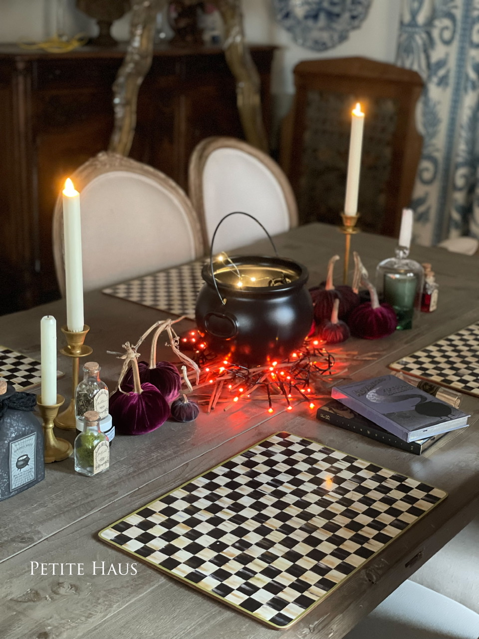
**Question:** How wide is the white taper candle at (73, 258), so I know how far to open the claw?
[a] 0.07 m
[b] 0.12 m
[c] 0.04 m
[d] 0.02 m
**Answer:** [d] 0.02 m

**Question:** Whats the length of the black and white checkered placemat at (275, 524)
[a] 0.99 m
[b] 0.69 m
[c] 0.33 m
[d] 0.48 m
**Answer:** [d] 0.48 m

**Question:** Can you estimate how far the black and white checkered placemat at (275, 524) is from the hardcover book at (399, 407)?
[a] 0.36 m
[b] 0.21 m
**Answer:** [a] 0.36 m

**Question:** Where along the depth axis is the white taper candle at (73, 258), counting from the camera?
[a] 6.71 m
[b] 2.82 m
[c] 1.83 m
[d] 4.35 m
**Answer:** [c] 1.83 m

